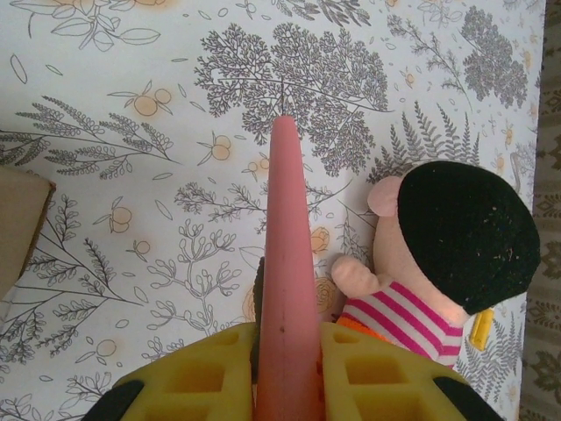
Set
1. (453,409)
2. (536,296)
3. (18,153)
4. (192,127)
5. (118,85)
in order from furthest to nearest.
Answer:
(536,296) → (192,127) → (118,85) → (18,153) → (453,409)

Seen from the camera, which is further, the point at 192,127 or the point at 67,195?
the point at 192,127

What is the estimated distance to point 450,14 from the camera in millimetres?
314

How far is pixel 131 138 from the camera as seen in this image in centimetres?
18.1

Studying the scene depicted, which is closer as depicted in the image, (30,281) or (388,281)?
(30,281)

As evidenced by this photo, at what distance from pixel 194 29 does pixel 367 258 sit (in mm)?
198

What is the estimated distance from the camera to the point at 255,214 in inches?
8.65

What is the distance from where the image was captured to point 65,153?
6.55 inches

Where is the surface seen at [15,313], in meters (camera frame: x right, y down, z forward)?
(-0.125, 0.048, 0.158)

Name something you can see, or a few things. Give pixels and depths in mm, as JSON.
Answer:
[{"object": "soft toy", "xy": [447, 254], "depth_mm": 202}, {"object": "pink stick", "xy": [285, 254], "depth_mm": 83}]

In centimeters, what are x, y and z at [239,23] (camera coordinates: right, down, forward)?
(-2.7, -11.6, 21.0)

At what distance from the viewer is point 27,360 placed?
0.161 m

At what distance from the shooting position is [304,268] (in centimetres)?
8.2

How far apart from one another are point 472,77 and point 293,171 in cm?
32.0

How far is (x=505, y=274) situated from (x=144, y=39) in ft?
0.810

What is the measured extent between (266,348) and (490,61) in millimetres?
398

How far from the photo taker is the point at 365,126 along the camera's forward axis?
26.5 centimetres

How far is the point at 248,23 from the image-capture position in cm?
21.3
